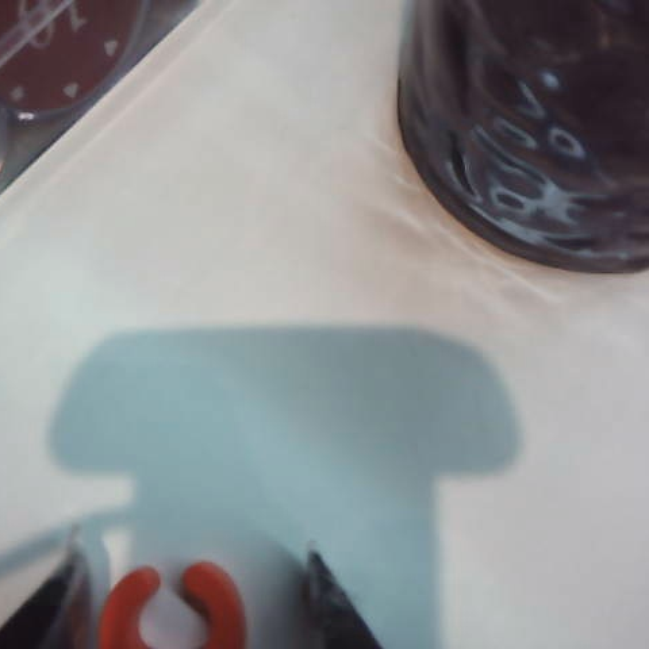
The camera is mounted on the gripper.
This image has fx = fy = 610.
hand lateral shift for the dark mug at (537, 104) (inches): 1.8 to the right
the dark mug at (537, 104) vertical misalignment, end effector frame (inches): 2.5 up
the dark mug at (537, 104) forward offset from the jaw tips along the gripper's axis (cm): 2.2
